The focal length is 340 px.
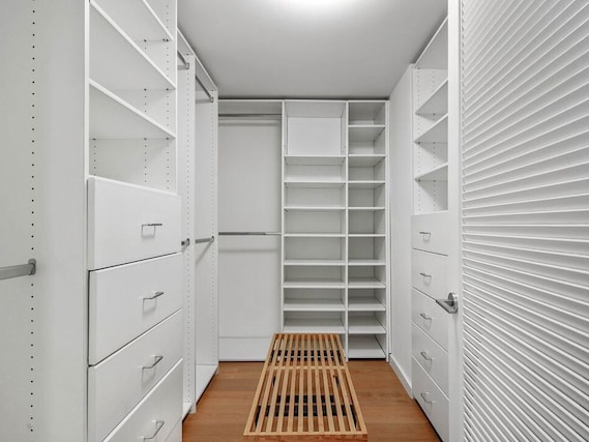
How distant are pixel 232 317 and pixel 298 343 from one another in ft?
4.11

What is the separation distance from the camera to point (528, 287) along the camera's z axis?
70cm

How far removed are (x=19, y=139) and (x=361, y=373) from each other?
2727mm

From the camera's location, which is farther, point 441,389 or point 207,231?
point 207,231

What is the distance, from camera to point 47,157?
3.34 feet

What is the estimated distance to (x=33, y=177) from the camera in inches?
39.9

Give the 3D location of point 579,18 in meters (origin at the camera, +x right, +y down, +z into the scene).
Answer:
(0.48, -0.34, 0.57)

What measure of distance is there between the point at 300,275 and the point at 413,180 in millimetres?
1561

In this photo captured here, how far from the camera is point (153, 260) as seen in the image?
4.62 ft

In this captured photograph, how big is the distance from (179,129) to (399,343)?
2351mm

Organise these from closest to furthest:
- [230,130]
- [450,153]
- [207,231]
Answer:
[450,153], [207,231], [230,130]

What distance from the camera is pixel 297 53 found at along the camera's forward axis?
7.89ft

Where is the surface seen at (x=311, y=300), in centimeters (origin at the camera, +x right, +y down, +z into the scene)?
(17, 79, 341)

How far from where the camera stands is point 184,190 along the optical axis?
2312mm

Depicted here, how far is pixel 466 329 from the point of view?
3.15 feet

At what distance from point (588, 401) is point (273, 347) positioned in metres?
1.94

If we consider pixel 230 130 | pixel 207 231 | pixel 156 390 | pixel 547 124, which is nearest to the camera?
pixel 547 124

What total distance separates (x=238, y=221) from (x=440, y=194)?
195 cm

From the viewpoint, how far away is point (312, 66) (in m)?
2.60

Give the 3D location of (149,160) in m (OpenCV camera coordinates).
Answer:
(-0.71, -0.29, 1.72)

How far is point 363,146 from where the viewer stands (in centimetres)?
364

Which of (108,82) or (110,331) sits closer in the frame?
(110,331)

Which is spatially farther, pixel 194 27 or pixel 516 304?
pixel 194 27
